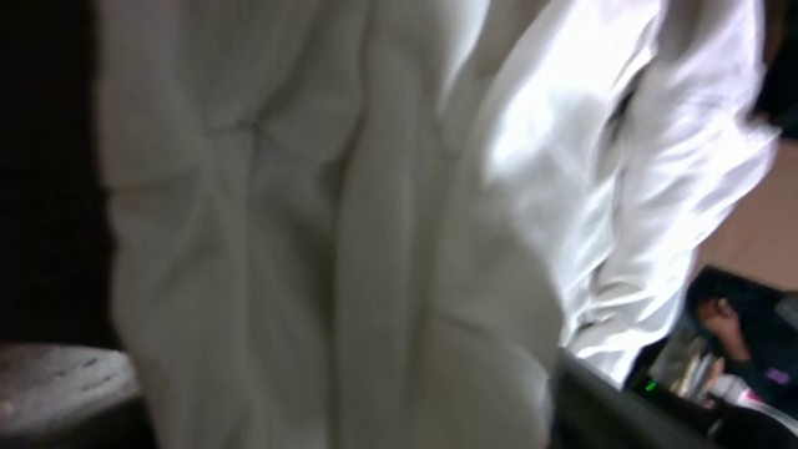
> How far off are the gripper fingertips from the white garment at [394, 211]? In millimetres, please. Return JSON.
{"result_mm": 45}
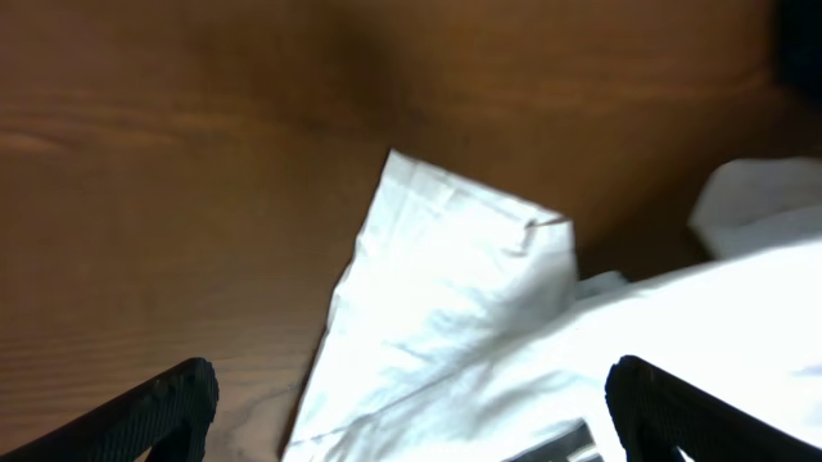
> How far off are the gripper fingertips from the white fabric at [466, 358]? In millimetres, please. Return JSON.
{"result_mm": 243}
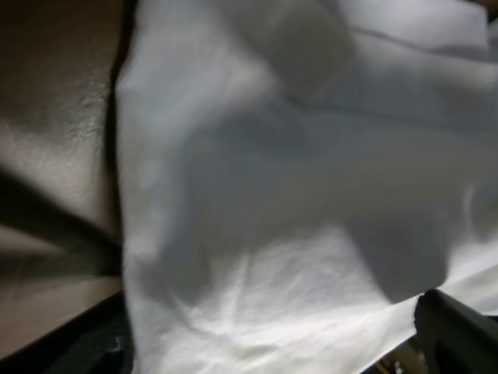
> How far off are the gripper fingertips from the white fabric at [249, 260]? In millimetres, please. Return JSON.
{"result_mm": 22}
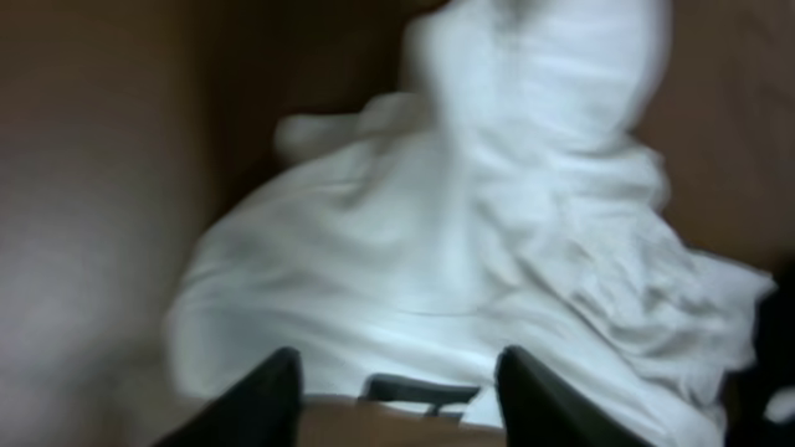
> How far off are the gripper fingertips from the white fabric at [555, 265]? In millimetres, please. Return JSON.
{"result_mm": 235}
